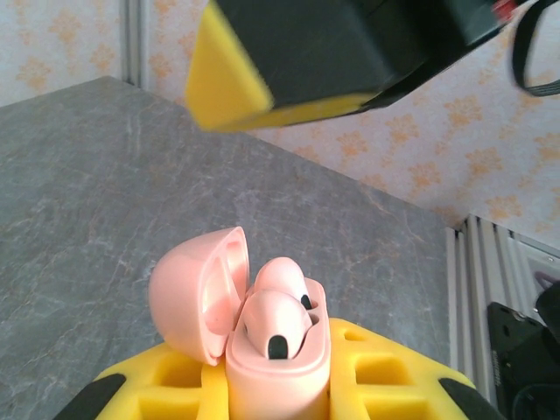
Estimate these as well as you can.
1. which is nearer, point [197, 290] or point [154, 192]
point [197, 290]
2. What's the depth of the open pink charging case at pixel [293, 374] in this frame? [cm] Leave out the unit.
5.7
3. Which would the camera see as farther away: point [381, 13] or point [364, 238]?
point [364, 238]
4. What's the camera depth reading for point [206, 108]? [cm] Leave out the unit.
11.7
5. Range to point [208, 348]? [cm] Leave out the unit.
6.0
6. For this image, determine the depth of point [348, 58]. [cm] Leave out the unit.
9.4
